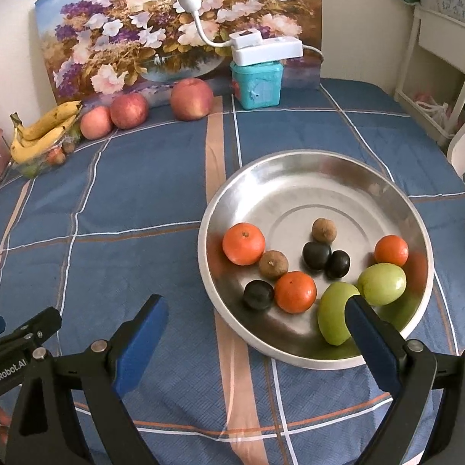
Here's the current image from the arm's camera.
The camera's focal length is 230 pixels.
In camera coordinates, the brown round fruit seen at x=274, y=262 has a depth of eight inches.
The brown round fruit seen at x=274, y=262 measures one inch across.
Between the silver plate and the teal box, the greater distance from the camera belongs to the teal box.
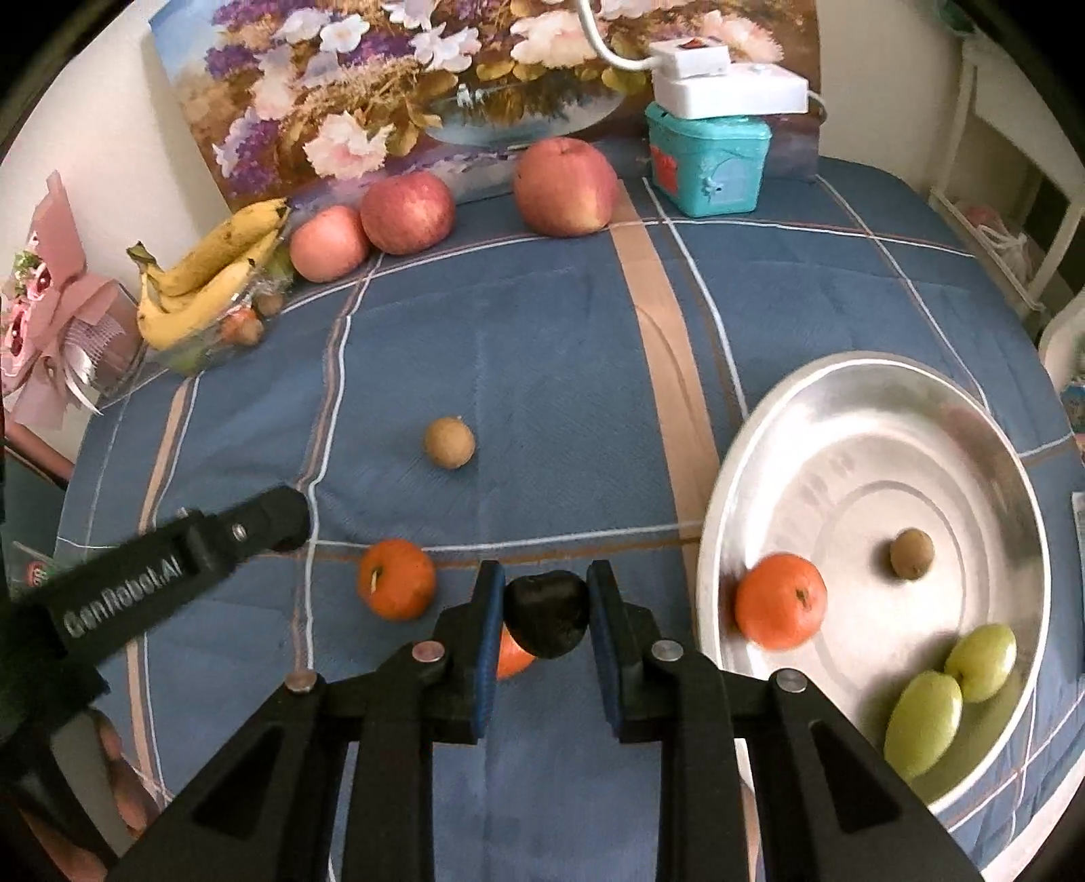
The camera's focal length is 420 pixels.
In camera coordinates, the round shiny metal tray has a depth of seven inches.
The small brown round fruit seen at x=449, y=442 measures one inch across.
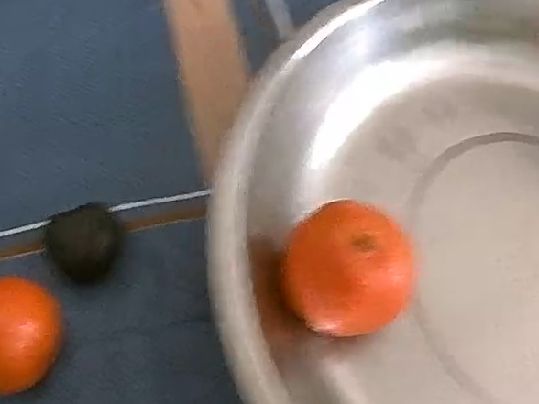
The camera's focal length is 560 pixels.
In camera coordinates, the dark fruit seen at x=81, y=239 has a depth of seven inches.
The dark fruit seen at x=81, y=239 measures one inch across.
